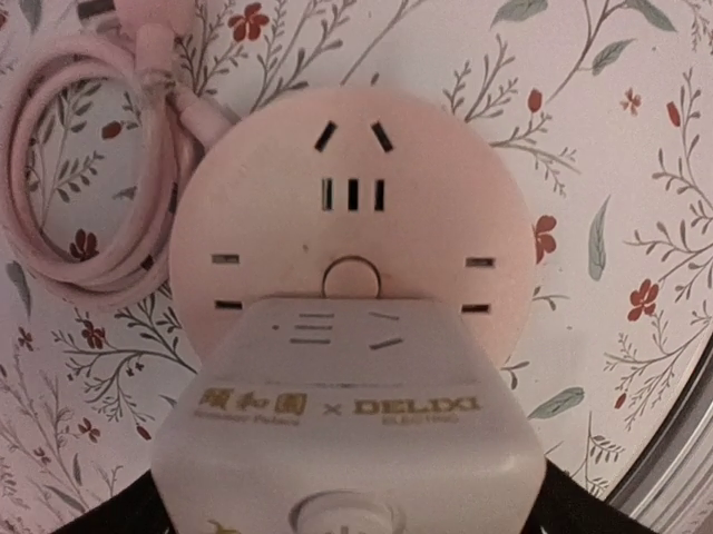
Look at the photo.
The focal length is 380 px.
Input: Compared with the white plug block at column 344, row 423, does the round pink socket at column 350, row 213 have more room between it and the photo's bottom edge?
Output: yes
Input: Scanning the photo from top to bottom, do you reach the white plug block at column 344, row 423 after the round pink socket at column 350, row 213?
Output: yes
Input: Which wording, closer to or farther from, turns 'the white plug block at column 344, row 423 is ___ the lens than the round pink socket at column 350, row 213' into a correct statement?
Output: closer to
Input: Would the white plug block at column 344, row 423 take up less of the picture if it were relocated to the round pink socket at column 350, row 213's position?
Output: yes
